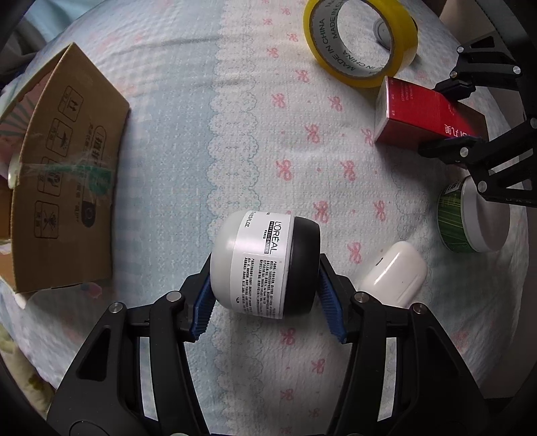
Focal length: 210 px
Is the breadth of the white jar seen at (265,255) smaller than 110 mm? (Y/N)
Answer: Y
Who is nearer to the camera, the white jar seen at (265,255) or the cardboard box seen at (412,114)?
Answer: the white jar
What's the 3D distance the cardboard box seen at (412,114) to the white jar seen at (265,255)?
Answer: approximately 130 mm
